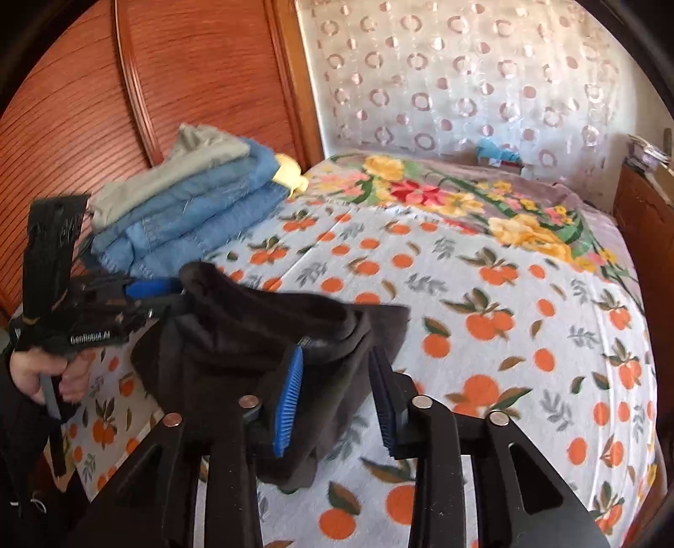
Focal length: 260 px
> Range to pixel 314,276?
251 millimetres
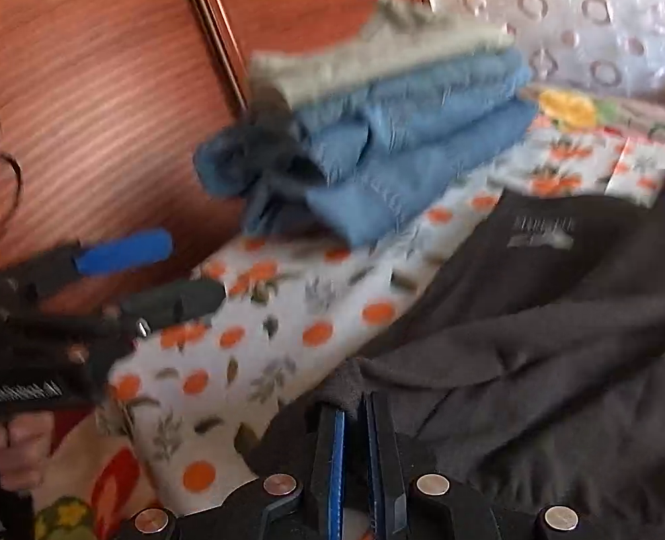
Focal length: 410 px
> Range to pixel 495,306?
178 millimetres
